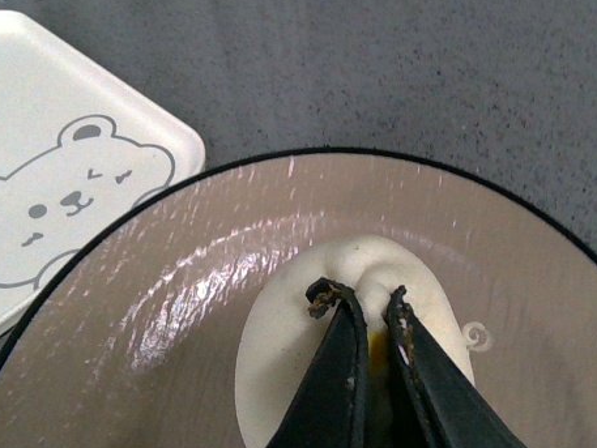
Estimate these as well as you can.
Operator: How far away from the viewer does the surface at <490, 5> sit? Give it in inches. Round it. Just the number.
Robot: 15
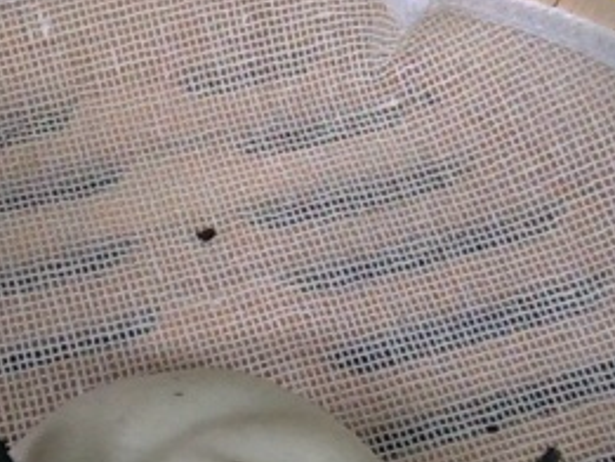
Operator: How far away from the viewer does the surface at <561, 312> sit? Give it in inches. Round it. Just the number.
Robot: 6
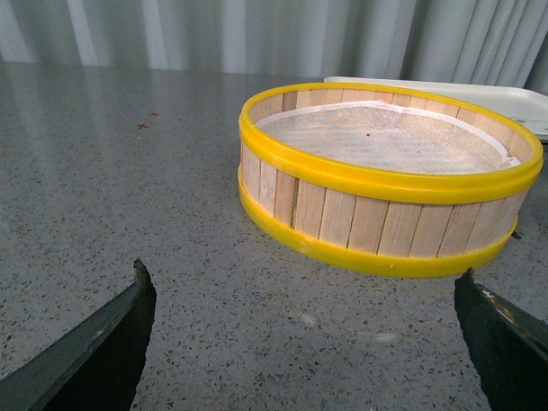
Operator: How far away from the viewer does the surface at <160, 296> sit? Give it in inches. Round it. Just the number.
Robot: 8
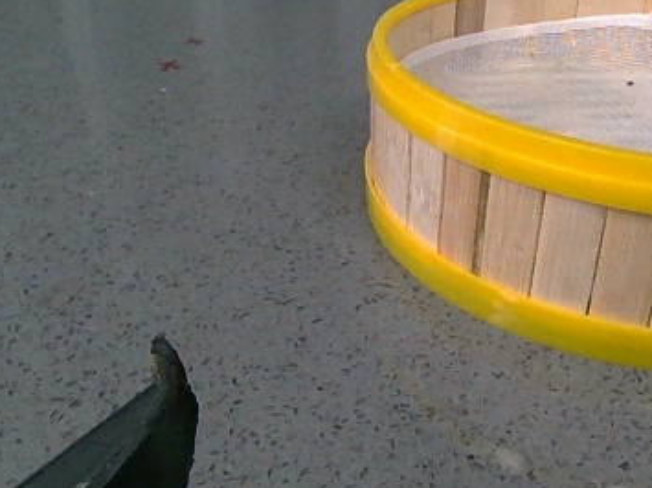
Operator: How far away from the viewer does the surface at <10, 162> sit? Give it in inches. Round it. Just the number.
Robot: 13
